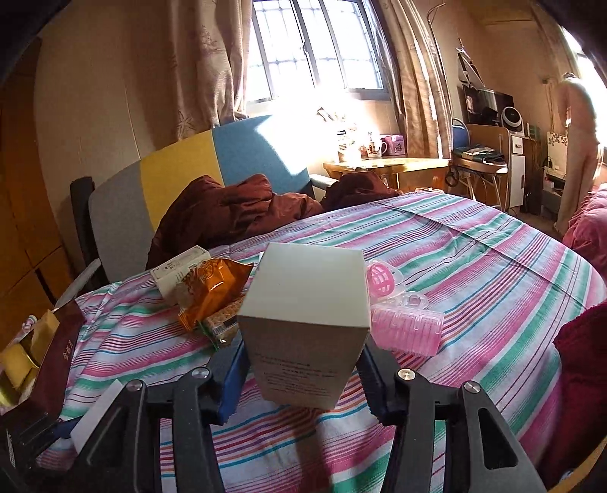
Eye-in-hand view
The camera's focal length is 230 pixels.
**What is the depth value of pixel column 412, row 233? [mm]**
It's 363 millimeters away.

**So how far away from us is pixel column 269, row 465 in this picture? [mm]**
112 millimeters.

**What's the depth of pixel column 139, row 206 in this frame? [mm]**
It's roughly 852 millimeters from the lens.

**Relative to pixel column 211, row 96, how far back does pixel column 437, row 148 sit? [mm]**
I'd say 381 millimeters.

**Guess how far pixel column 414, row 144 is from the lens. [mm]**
Roughly 1265 millimeters.

